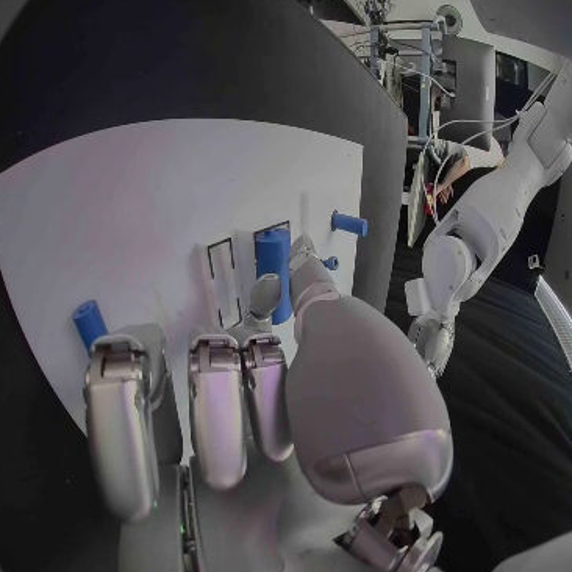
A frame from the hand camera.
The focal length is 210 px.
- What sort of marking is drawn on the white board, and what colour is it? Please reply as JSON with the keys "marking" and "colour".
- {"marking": "rectangular outlines", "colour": "black"}
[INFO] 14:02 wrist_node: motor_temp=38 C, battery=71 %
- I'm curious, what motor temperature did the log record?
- 38 C
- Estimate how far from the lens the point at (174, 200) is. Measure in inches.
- 4.5 inches.
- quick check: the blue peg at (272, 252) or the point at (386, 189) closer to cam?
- The blue peg at (272, 252).
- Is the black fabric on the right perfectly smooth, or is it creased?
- Creased, with visible folds
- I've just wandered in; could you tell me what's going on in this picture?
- A metallic robot hand is reaching over a white board that has several blue cylindrical pieces on it. A pale robot arm is visible to the right, and behind it there is a cluttered area with equipment, cables and part of a person's arm.
